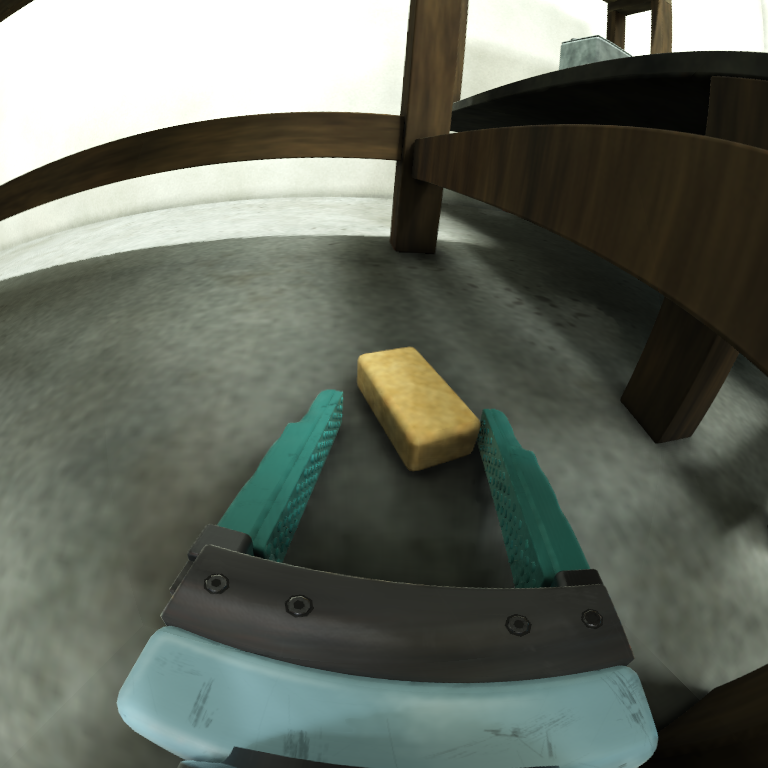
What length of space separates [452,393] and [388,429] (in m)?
0.034

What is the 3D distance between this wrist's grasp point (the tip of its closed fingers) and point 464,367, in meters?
0.075

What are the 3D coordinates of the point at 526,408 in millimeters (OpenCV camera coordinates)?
(83, 14, 195)

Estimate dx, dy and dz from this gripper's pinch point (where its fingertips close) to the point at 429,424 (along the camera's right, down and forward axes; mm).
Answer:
(6, 2, -21)

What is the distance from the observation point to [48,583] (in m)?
0.080

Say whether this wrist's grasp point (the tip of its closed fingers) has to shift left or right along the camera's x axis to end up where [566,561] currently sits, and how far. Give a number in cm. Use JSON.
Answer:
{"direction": "right", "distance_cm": 3.2}

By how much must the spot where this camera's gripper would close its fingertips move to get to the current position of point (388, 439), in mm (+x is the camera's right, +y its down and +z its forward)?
(-11, 11, 2)

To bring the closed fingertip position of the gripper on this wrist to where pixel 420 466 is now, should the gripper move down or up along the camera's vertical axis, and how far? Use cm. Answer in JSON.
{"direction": "down", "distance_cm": 2.0}

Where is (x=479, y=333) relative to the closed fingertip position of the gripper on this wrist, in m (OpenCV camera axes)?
(0.061, -0.054, 0.100)

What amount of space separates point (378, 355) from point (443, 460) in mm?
66

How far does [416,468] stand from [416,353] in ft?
0.223

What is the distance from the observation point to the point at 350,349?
23.3cm

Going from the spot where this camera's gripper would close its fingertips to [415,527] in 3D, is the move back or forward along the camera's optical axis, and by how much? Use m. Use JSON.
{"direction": "back", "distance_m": 0.037}

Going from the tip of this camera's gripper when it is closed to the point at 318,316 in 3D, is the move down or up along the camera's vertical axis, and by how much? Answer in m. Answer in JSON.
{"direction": "up", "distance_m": 0.068}

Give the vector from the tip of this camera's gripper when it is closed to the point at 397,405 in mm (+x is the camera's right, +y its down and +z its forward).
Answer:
(-7, -6, -12)

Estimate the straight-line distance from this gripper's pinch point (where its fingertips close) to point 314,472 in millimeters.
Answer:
62

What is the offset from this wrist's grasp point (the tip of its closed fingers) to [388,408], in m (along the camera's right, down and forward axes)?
(-0.011, -0.004, -0.008)

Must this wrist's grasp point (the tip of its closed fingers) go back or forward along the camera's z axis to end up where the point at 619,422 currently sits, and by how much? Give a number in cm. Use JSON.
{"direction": "forward", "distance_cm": 2.2}

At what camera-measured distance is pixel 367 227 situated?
568mm

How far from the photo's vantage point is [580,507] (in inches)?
5.45
